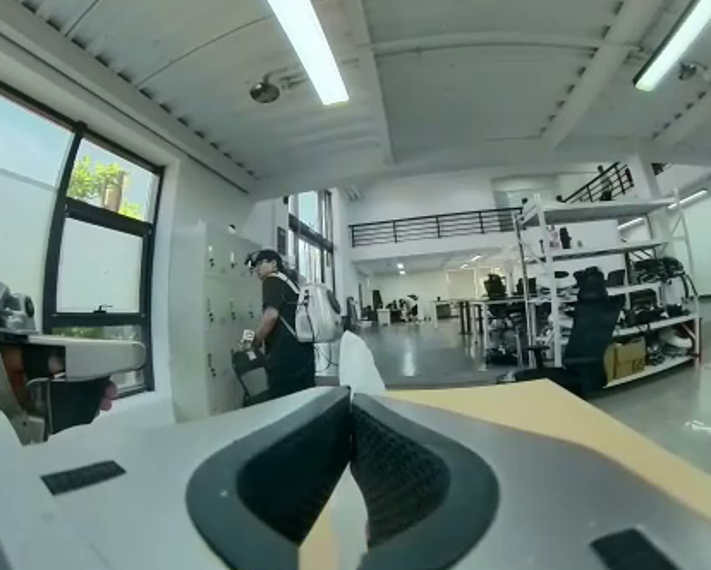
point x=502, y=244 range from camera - 4.31 metres
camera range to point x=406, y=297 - 5.08 metres
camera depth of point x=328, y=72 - 1.25 metres
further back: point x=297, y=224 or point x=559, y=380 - Point x=297, y=224
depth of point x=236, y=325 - 2.18 metres
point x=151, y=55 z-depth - 1.10 metres
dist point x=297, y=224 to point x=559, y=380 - 4.03 metres
